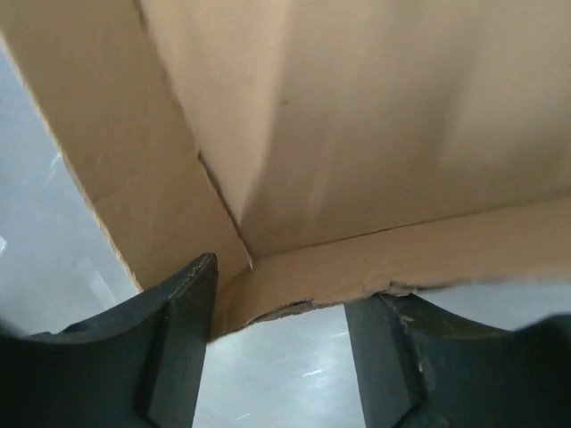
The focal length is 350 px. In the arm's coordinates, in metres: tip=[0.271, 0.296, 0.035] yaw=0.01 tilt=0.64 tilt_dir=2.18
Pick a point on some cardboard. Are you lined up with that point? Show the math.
Cardboard: pixel (381, 144)
Spot straight below the gripper: (292, 242)
Gap right in the image ≈ 0.037 m
Gap up in the image ≈ 0.048 m
Image right, in the arm's axes = (cos(yaw), sin(yaw)) = (cos(0.01), sin(0.01)) = (1.000, 0.010)
Image up, in the arm's axes = (-sin(yaw), cos(yaw)) = (-0.010, 1.000)
Move = gap right × image right + gap up × image up = 0.037 × (1.000, 0.010) + 0.048 × (-0.010, 1.000) = (0.037, 0.048) m
New position = tip + move = (0.271, 0.296) + (0.037, 0.048) = (0.308, 0.344) m
Distance to move = √(0.037² + 0.048²) = 0.061 m
Lined up (within 0.02 m)? 0.061 ≥ 0.02, so no
